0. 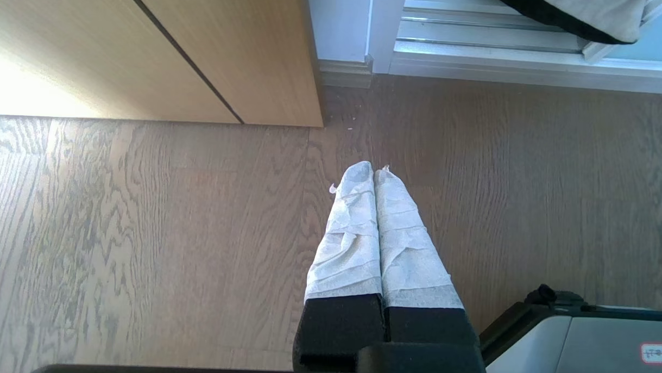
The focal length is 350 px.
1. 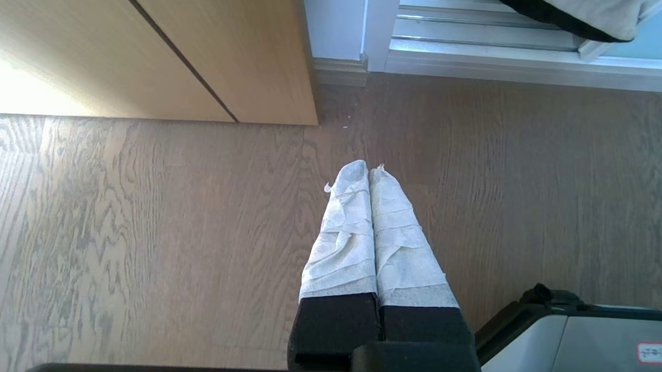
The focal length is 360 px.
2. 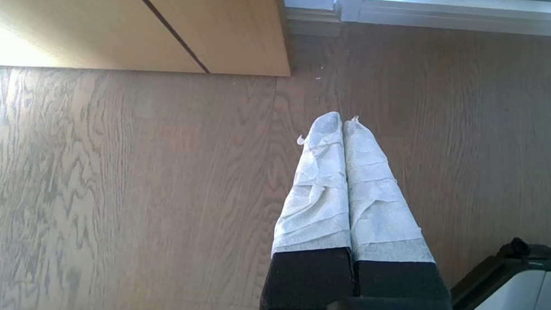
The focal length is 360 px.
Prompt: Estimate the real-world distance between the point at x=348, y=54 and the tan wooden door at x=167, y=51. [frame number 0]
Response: approx. 0.311 m

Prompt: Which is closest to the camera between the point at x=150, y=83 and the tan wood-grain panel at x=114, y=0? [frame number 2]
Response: the tan wood-grain panel at x=114, y=0

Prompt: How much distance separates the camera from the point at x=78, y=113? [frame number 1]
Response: approx. 0.676 m

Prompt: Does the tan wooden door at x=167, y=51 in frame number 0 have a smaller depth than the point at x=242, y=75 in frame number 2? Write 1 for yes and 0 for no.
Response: 1

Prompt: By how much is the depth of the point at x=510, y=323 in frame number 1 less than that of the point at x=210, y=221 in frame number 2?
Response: 0.245 m

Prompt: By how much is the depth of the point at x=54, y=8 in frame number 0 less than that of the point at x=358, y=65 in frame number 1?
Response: 0.294 m

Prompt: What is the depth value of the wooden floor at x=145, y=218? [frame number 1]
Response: approx. 0.678 m

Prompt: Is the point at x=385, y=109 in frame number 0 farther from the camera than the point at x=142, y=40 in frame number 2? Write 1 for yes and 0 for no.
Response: 1

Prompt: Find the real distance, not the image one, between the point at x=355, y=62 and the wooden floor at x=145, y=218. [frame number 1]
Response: approx. 0.496 m

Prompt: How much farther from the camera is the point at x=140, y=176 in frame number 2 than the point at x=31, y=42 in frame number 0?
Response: 0.262 m

